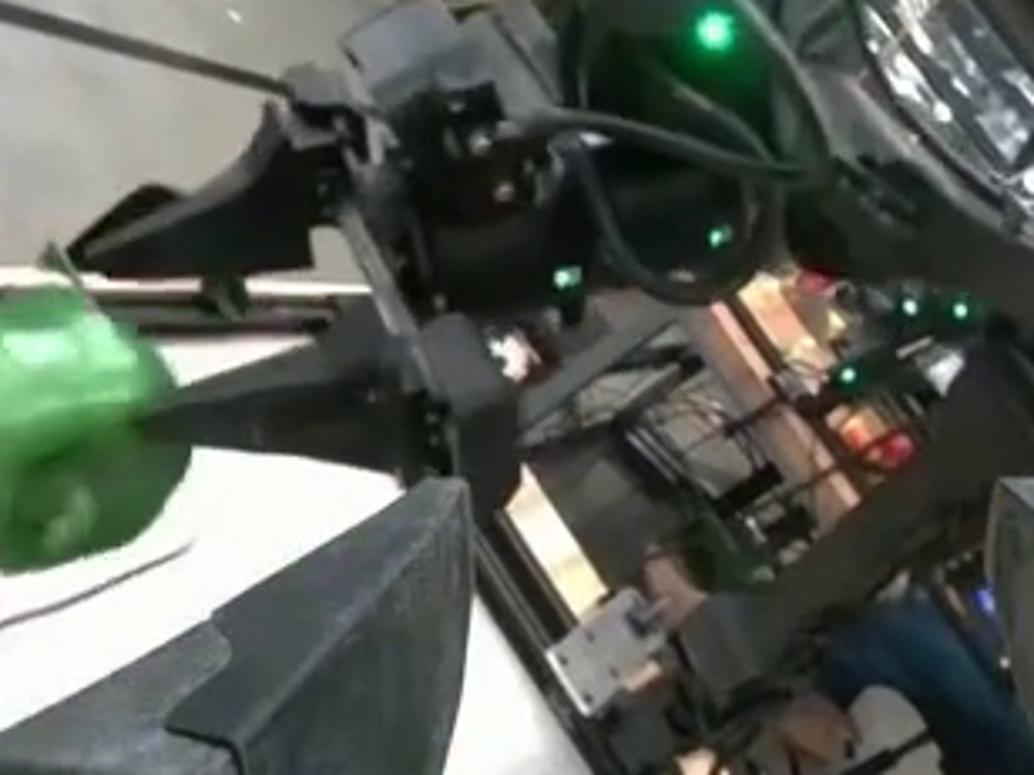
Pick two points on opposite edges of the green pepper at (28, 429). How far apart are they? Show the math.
True span ≈ 7.6 cm
Opposite edges: (0, 299), (57, 561)
Apparent span = √((57 − 0)² + (561 − 299)²) = 268 px
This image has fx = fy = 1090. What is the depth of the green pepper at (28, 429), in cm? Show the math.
Depth = focal length × true span ÷ apparent span = 1090 × 7.6 ÷ 268 = 30.9 cm
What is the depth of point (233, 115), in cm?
273.3
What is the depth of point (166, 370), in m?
0.32
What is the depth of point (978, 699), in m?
2.08
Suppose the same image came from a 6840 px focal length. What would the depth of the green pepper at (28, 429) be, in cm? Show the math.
Depth = focal length × true span ÷ apparent span = 6840 × 7.6 ÷ 268 = 194.0 cm
